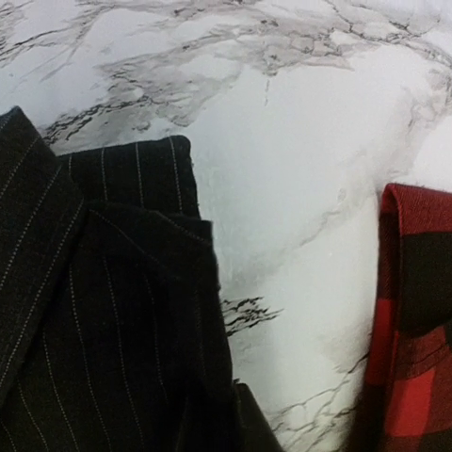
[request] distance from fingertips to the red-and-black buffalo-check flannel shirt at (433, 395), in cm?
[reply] ~8.7 centimeters
